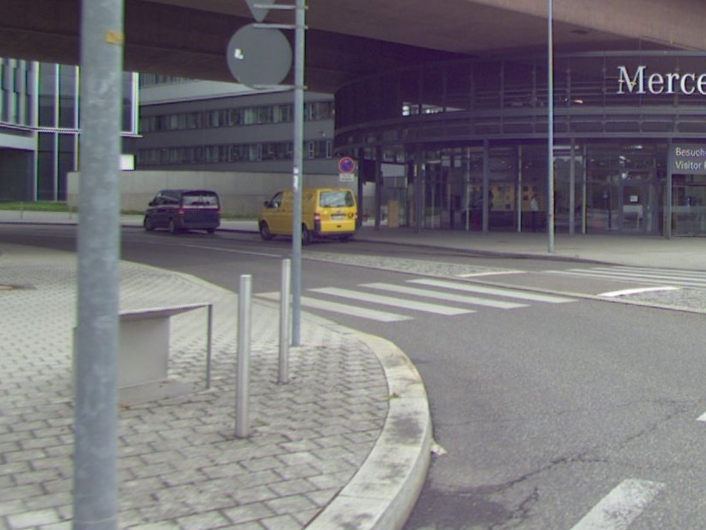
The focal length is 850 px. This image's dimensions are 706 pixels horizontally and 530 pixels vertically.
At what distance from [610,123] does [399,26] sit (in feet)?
29.4

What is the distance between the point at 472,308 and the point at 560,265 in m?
8.15

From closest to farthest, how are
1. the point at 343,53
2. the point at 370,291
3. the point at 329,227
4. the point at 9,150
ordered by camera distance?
the point at 370,291 < the point at 329,227 < the point at 343,53 < the point at 9,150

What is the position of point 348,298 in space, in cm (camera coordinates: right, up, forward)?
(-4, -49, 1320)

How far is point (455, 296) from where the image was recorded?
13161mm

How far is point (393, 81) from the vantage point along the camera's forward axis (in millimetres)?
38367

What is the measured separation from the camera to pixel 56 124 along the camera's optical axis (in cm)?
7239

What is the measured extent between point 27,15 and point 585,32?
852 inches

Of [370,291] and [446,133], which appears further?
[446,133]

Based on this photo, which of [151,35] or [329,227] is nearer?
[329,227]

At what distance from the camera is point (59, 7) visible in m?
35.1

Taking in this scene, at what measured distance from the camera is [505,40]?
33358mm

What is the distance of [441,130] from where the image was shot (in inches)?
1425

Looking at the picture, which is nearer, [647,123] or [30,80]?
[647,123]

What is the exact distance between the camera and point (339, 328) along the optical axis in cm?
982

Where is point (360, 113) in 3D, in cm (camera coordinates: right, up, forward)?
(42, 701, 4109)

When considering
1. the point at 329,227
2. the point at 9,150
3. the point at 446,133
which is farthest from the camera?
the point at 9,150

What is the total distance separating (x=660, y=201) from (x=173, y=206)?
20963mm

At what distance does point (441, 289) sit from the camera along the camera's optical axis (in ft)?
46.3

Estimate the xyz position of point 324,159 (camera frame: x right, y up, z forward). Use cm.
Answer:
(-250, 938, 7896)

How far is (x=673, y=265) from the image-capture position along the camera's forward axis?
19553mm

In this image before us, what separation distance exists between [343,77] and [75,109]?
35.6m

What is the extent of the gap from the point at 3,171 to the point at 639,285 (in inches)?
2587
